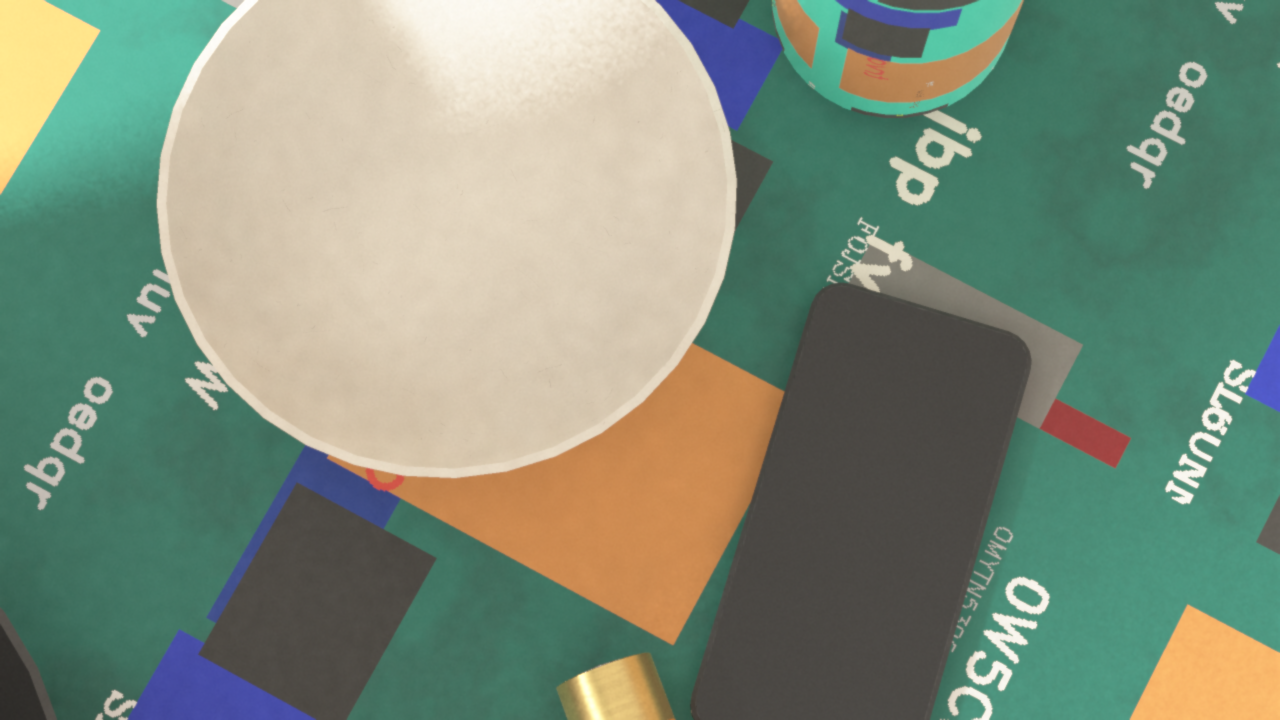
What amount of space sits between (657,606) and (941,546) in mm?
97

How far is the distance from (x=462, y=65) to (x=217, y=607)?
0.667 ft

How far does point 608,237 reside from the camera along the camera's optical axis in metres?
0.972

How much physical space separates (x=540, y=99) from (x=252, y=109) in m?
0.099

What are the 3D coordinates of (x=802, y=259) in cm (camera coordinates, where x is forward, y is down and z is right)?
(97.9, -3.5, 5.6)

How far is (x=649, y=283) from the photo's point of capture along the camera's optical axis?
3.128 ft

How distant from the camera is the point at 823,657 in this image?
94.2cm

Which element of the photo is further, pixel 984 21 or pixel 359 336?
pixel 359 336

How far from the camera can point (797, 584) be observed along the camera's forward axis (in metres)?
0.947

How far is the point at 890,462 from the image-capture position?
956mm

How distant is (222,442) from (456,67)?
152 mm

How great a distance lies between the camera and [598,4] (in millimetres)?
947

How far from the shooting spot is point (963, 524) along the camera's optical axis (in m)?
0.951

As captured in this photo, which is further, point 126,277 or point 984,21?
point 126,277

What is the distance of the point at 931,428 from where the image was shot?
3.143ft

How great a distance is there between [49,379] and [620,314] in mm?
197

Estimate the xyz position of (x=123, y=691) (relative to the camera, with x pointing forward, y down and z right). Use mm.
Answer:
(948, 111, -173)

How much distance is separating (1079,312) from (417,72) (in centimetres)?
24.2

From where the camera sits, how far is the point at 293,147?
3.180ft

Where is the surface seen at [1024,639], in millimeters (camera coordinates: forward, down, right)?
(951, 94, 129)

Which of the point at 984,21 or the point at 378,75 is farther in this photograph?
the point at 378,75
